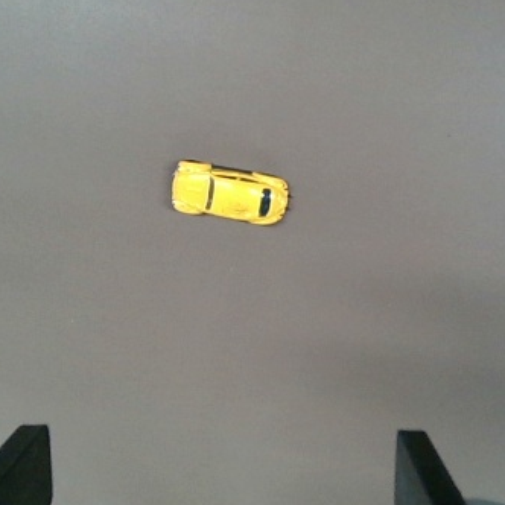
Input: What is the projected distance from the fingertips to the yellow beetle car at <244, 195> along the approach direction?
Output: 37.0 centimeters.
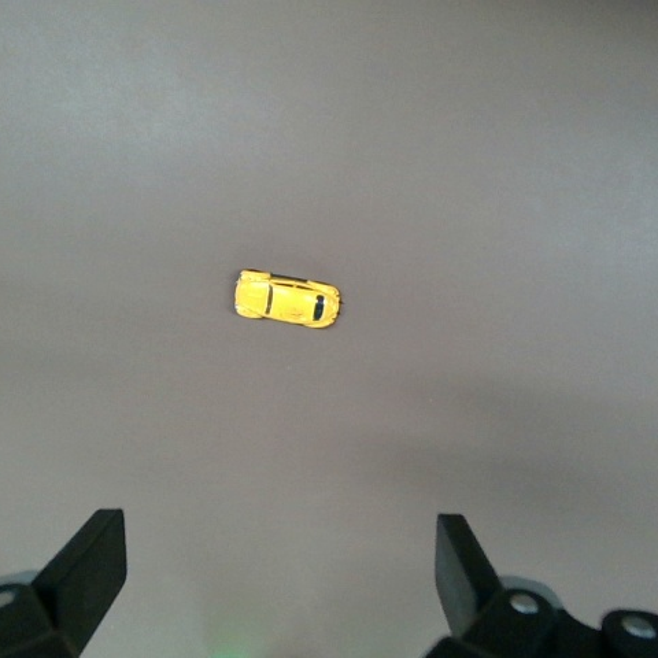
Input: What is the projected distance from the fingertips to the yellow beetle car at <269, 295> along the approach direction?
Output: 37.4 centimeters.
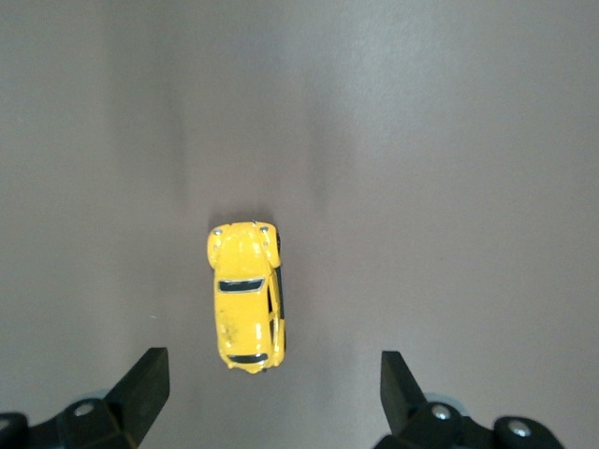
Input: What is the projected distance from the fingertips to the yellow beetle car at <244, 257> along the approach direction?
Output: 7.2 centimeters.
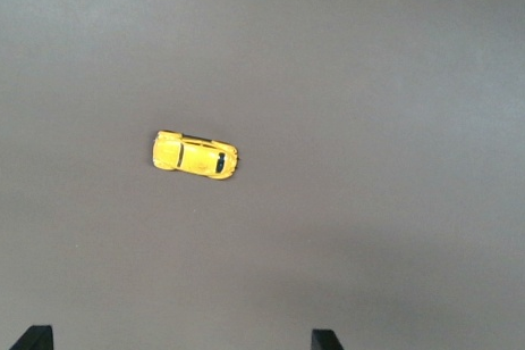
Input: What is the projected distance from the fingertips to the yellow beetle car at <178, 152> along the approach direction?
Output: 38.8 centimeters.
